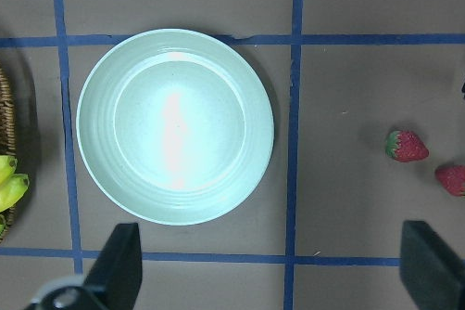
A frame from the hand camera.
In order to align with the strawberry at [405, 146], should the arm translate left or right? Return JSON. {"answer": "right"}
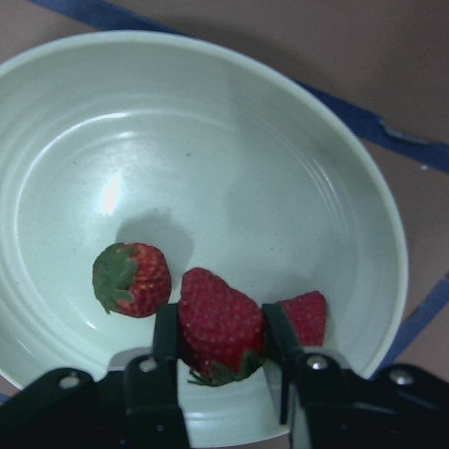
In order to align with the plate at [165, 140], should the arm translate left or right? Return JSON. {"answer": "left"}
